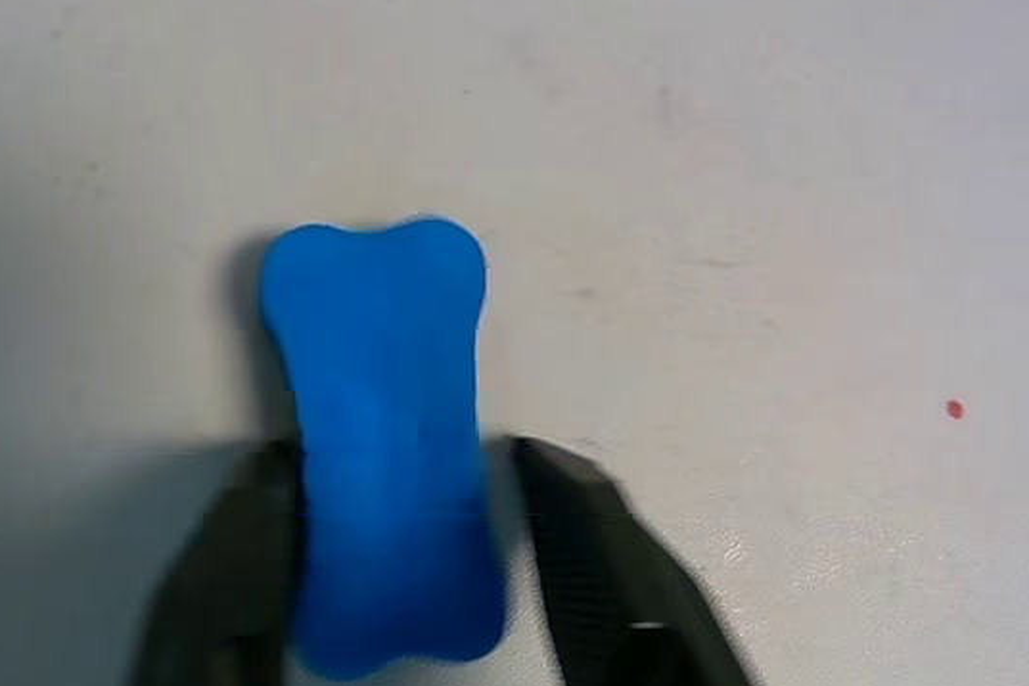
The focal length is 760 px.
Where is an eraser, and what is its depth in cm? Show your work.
Position in the image: (380, 458)
Edge pixels: (369, 231), (394, 659)
Size in pixels = √((394 − 369)² + (659 − 231)²) = 429 px
Physical size ≈ 7.3 cm
Distance = focal length × physical size ÷ size in pixels = 760 × 7.3 ÷ 429 = 12.9 cm
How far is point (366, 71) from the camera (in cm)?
15.2
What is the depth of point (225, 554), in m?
0.093
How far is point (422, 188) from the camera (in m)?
0.152
